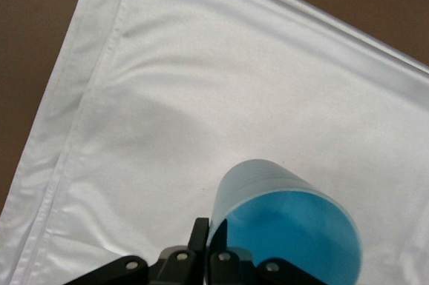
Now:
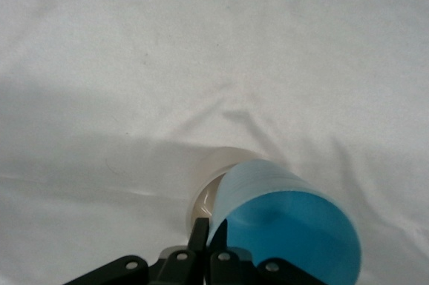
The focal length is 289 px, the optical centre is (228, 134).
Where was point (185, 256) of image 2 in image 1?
on the gripper
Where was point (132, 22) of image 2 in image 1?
[334, 196]
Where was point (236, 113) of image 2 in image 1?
[388, 268]
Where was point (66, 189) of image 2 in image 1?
out of view
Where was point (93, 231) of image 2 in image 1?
out of view
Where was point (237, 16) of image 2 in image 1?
[410, 202]
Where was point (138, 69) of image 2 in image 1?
hidden
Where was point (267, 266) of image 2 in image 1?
on the gripper
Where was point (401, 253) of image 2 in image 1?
out of view
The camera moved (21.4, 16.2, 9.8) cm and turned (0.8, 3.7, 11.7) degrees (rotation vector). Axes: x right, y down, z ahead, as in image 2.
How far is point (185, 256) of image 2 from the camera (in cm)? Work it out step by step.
In image 1: it moves with the camera, so can't triangulate
Depth ≈ 11.8 cm
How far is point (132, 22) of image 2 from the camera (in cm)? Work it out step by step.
In image 1: (334, 196)
Lens distortion: small
Without the rotation = (334, 196) rotated by (-0.8, -3.7, -11.7) degrees = (324, 178)
Disparity in x = 324 - 132 = 192 px
Pixels from centre = 324 - 228 = 96 px
Depth = (focal length × move right - pixels from centre × move ahead) / disparity = (289 × 21.4 - 96 × 9.8) / 192 = (6184.6 - 940.8) / 192 = 5243.8 / 192 = 27.3 cm
